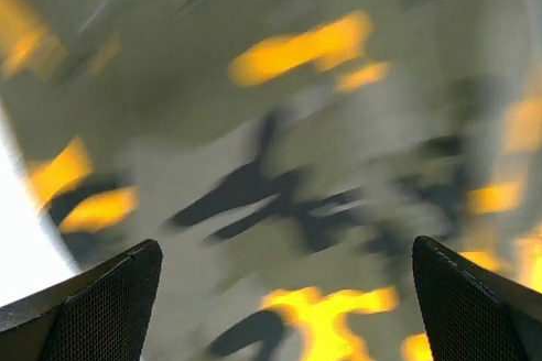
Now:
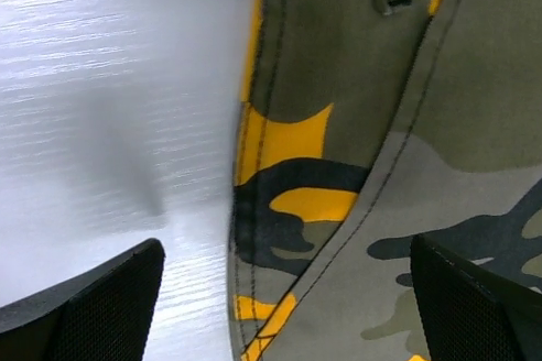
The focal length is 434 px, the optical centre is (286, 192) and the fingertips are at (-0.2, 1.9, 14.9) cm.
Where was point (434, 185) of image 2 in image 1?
[188, 160]
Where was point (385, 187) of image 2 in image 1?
[151, 173]
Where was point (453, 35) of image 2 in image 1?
[139, 60]
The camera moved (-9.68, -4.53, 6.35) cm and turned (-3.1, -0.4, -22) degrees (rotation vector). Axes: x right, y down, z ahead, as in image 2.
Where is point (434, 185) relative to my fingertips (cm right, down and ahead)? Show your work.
In image 1: (188, 160)
Lens distortion: small
With the camera's turn undone = (188, 160) rotated by (3.1, 0.4, 22) degrees = (214, 103)
Shift in x = 214 − 434 = -220 px
Pixels from centre = 214 − 286 = -72 px
Depth = (focal length × move right − pixels from centre × move ahead) / shift = (434 × (-9.68) − (-72) × 6.35) / (-220) = (-4201.12 − (-457.2)) / (-220) = -3743.92 / (-220) = 17.0 cm
Right of the camera = (x − centre x) × depth / focal length = (434 − 286) × 17.0 / 434 = 5.8 cm
Down from the camera = (y − centre y) × depth / focal length = (185 − 192) × 17.0 / 434 = -0.3 cm
From the fingertips = (right, down, depth) − fingertips = (5.8, -0.3, 17.0) − (-0.2, 1.9, 14.9) = (6.0, -2.2, 2.1) cm
If I closed now, would that point be between the fingertips? no
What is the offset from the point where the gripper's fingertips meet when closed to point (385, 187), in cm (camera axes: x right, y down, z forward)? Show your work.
In image 1: (151, 173)
Lens distortion: small
With the camera's turn undone = (151, 173) rotated by (3.1, 0.4, 22) degrees = (175, 101)
Shift in x = 175 − 385 = -210 px
Pixels from centre = 175 − 286 = -111 px
Depth = (focal length × move right − pixels from centre × move ahead) / shift = (434 × (-9.68) − (-111) × 6.35) / (-210) = (-4201.12 − (-704.85)) / (-210) = -3496.27 / (-210) = 16.6 cm
Right of the camera = (x − centre x) × depth / focal length = (385 − 286) × 16.6 / 434 = 3.8 cm
Down from the camera = (y − centre y) × depth / focal length = (187 − 192) × 16.6 / 434 = -0.2 cm
From the fingertips = (right, down, depth) − fingertips = (3.8, -0.2, 16.6) − (-0.2, 1.9, 14.9) = (4.0, -2.1, 1.7) cm
If I closed now, would that point be between the fingertips? no
